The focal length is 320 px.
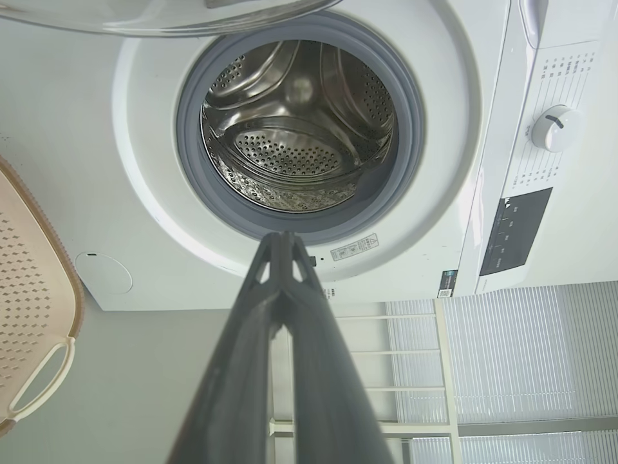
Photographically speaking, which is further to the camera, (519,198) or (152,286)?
(152,286)

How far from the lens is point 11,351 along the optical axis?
399 mm

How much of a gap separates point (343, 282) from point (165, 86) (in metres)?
0.422

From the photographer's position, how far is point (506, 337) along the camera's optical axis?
7.201 ft

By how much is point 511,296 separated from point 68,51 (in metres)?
2.498

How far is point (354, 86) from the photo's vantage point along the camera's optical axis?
72.9cm

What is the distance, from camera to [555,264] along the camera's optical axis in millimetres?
594

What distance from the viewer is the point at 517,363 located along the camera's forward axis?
211.6cm

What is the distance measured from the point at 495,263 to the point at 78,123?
69.1 centimetres

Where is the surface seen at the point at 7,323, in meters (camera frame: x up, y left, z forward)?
(-0.136, 0.445, 0.426)

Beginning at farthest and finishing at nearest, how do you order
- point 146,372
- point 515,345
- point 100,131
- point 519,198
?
point 515,345 → point 146,372 → point 519,198 → point 100,131

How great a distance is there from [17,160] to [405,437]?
2.395m

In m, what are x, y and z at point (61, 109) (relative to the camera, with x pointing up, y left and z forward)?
(0.168, 0.341, 0.399)

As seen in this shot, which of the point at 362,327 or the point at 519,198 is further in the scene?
the point at 362,327

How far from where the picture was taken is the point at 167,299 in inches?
24.48

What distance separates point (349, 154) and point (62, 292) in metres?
0.705

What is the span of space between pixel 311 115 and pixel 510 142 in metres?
0.491

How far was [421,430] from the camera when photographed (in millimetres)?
2043

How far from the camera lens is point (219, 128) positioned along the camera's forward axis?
0.824m

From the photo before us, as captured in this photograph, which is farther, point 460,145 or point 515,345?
point 515,345

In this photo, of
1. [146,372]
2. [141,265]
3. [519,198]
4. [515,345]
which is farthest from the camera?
[515,345]

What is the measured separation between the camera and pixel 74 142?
1.400ft

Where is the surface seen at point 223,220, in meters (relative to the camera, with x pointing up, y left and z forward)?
(0.020, 0.146, 0.527)
